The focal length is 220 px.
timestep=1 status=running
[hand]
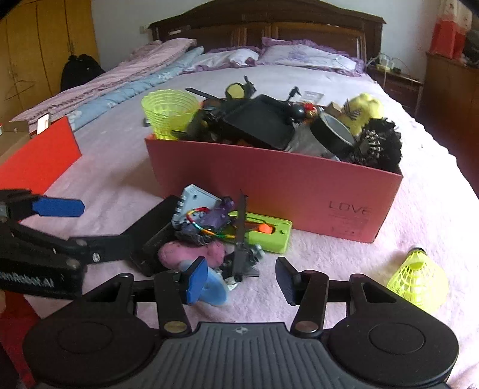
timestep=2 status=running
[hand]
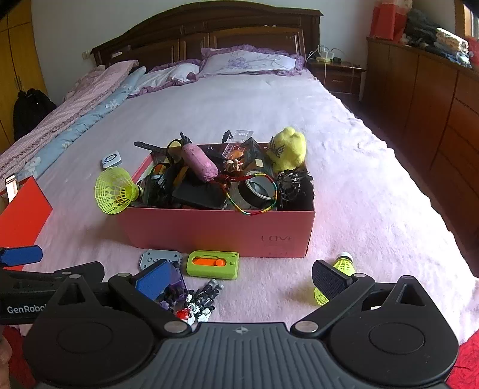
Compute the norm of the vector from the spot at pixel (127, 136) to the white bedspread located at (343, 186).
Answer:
about 28.7 in
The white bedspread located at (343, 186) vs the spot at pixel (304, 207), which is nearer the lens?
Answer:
the spot at pixel (304, 207)
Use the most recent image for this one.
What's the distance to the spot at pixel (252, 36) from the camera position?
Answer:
about 54.2 in
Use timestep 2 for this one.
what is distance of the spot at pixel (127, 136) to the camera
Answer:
about 28.2 in
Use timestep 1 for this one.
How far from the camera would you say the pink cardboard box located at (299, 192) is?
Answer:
about 8.3 in
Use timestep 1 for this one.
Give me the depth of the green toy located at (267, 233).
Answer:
about 8.9 in
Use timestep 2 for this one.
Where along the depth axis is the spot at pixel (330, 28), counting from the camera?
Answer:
about 51.9 in
